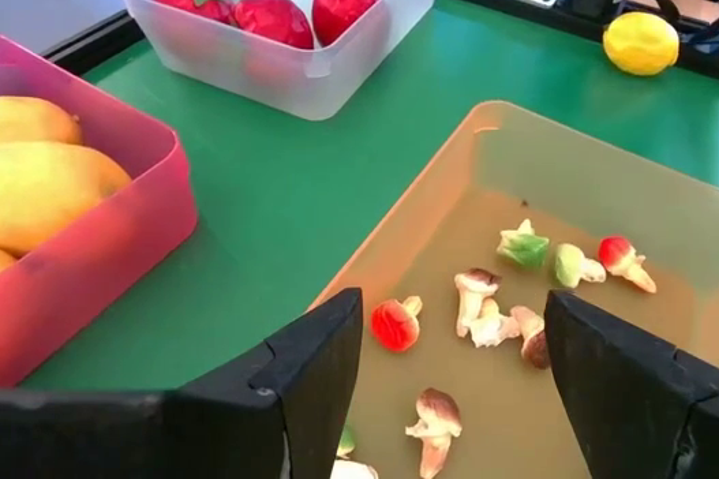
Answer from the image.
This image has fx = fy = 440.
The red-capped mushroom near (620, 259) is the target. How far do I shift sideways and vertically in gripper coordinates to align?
12.0 cm to the right, then 5.0 cm down

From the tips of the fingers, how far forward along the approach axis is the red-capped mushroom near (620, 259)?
15.3 cm

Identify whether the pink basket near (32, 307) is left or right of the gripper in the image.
left

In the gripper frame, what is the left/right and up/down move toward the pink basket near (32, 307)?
19.1 cm to the left, then 4.9 cm down

